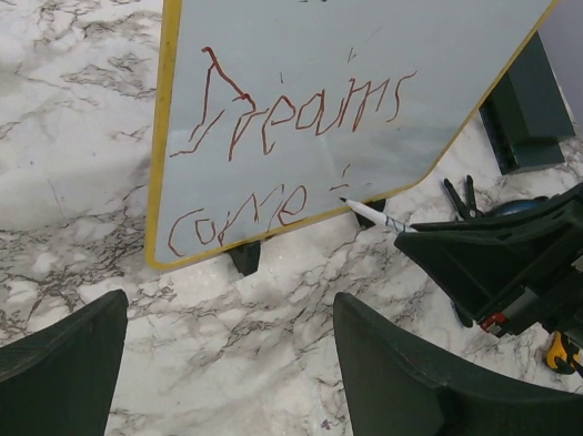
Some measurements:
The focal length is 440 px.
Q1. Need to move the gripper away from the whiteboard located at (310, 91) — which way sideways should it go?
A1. Left.

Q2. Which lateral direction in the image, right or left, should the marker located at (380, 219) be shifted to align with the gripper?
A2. Left.

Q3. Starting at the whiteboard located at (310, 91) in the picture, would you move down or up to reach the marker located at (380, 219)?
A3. Down.

